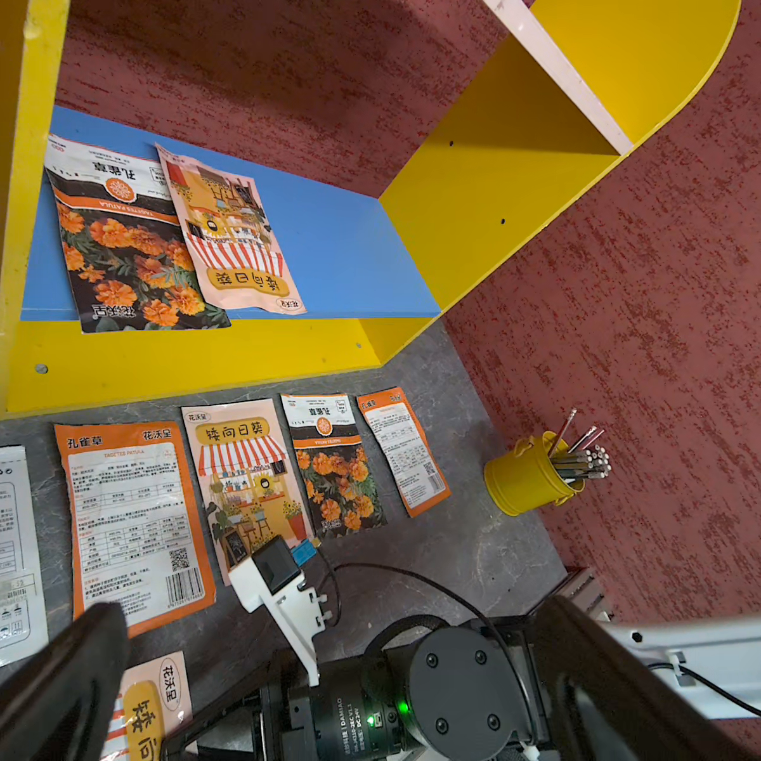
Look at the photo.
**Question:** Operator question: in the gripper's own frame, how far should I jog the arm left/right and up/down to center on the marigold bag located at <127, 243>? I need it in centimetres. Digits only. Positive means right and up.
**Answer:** -15.5, 2.6

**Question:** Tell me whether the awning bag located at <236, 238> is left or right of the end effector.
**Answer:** left

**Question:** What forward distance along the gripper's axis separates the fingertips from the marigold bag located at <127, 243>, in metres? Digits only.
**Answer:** 0.277

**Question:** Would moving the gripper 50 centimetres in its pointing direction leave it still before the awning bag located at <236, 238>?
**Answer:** No

